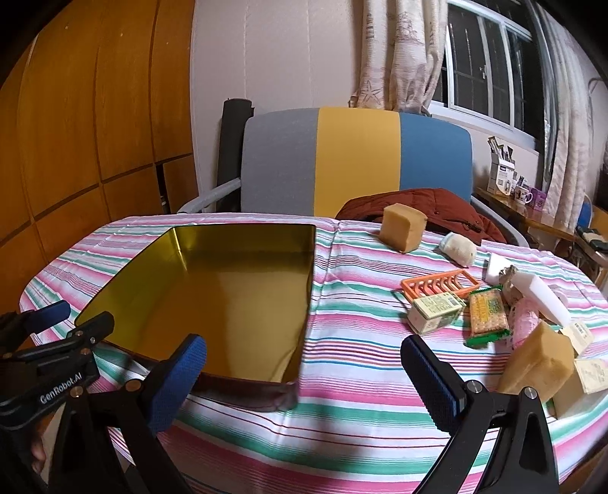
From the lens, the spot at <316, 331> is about 10.0 in away.
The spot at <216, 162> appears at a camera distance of 53.9 in.
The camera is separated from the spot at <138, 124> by 31.4 in.
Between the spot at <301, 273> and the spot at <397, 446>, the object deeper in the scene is the spot at <301, 273>.
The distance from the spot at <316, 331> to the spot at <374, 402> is 4.2 in.
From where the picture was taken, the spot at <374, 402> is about 6.7 in away.
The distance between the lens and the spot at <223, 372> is 8.0 in.
